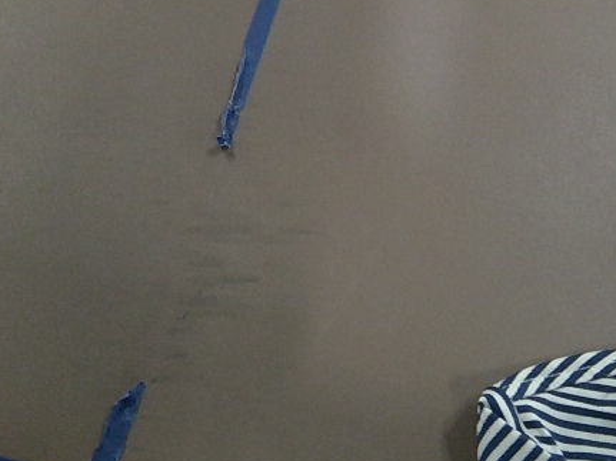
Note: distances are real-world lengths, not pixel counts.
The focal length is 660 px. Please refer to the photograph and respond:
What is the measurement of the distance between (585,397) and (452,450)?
0.057 m

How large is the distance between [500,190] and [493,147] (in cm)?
2.3

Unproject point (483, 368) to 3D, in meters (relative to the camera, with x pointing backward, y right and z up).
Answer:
(-0.263, 0.071, -0.056)

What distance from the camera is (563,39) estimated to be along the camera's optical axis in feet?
1.101

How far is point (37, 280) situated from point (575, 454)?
222 mm

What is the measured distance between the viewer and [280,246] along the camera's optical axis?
0.283 metres

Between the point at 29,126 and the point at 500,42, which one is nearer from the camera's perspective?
the point at 29,126

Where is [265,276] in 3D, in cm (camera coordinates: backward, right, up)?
(-27.7, -1.8, -1.9)

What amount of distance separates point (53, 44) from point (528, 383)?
0.854 ft

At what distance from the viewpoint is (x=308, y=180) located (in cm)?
29.7

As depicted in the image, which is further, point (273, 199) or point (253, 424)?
point (273, 199)

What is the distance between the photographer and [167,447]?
9.76 inches

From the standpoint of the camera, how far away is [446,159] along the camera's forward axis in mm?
304

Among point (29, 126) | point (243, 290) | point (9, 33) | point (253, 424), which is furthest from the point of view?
point (9, 33)

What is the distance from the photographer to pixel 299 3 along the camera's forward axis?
338 mm

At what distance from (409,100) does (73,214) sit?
0.159 metres

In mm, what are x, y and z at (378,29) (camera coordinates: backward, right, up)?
(-333, 35, 99)

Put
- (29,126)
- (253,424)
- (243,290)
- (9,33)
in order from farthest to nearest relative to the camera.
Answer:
1. (9,33)
2. (29,126)
3. (243,290)
4. (253,424)

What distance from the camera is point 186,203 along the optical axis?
0.290 meters

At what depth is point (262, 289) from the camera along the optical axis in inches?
10.84

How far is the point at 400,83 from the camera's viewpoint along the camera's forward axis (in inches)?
12.61

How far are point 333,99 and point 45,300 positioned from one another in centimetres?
15.3

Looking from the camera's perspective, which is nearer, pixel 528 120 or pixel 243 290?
pixel 243 290
